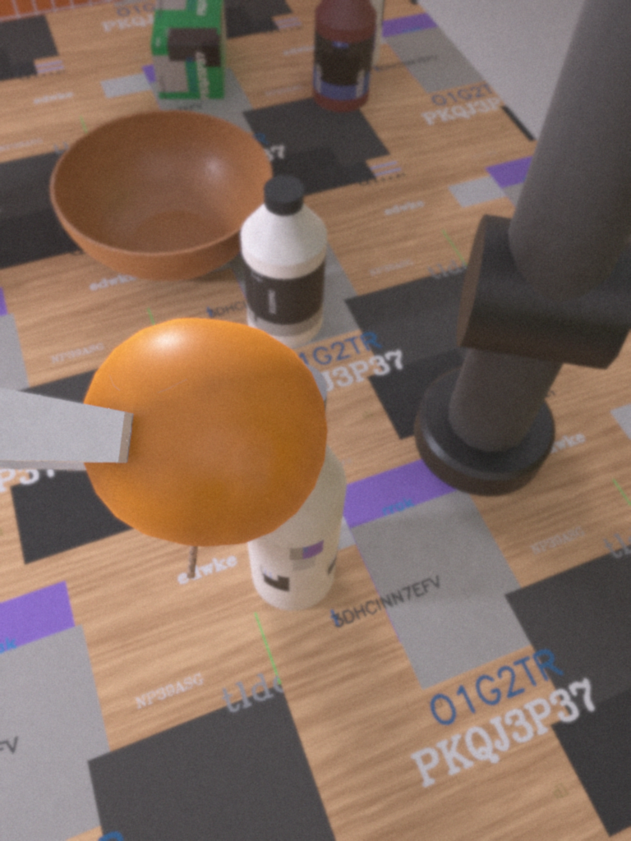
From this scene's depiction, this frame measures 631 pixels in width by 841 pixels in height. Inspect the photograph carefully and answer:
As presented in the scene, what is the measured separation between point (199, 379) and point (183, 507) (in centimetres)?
3.4

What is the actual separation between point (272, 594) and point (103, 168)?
0.447 meters

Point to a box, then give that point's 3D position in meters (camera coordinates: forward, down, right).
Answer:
(189, 49), at (0.768, -0.399, -0.136)

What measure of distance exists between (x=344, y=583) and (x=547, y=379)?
201 millimetres

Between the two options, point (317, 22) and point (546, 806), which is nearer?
point (546, 806)

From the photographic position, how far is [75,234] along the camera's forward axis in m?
0.591

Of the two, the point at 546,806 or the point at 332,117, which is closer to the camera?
the point at 546,806

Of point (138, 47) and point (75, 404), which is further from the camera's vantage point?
point (138, 47)

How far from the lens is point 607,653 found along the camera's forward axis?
494 millimetres

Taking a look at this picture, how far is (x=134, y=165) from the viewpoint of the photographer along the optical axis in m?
0.702

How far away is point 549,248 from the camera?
373 millimetres

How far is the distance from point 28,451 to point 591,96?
275mm

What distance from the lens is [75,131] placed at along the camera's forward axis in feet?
2.563

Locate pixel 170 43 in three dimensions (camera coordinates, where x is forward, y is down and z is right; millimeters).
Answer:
(763, -402, -155)

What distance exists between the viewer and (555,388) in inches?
24.18

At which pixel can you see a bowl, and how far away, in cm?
[160, 192], 71.5 cm

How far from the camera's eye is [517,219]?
388mm

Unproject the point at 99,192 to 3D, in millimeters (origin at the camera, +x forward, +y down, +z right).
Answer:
(685, -219, -207)

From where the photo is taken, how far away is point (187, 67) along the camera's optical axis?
78.5 centimetres
